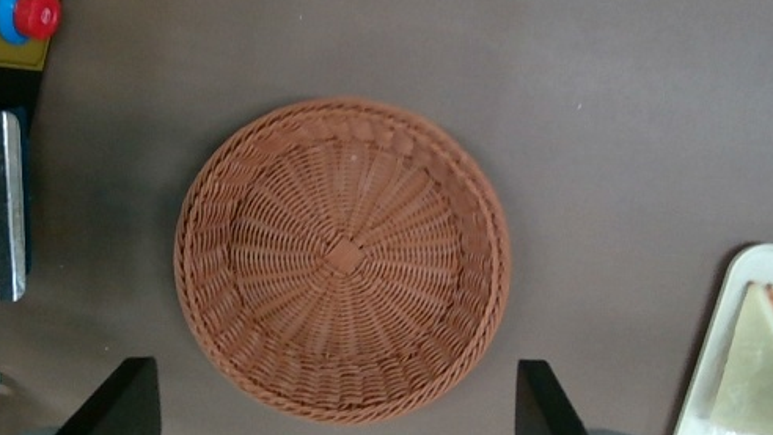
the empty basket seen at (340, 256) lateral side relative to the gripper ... left
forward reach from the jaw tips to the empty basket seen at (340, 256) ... 16 in
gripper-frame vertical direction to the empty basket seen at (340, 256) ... down
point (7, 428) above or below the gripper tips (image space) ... below
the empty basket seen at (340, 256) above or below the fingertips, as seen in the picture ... above
